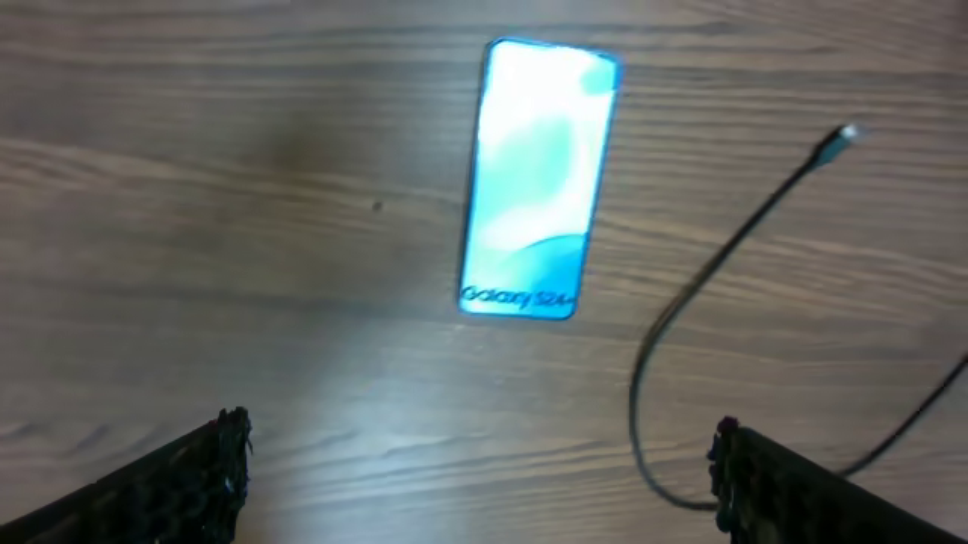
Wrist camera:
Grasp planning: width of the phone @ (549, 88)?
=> ~7.5 centimeters
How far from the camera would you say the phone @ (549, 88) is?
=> ~26.7 centimeters
